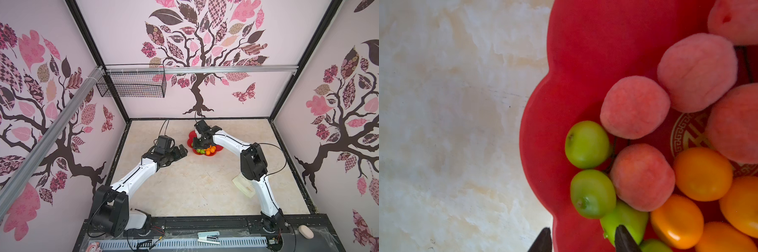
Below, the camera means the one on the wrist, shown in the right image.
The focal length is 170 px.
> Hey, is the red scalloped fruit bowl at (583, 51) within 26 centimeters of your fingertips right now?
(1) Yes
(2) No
(1) Yes
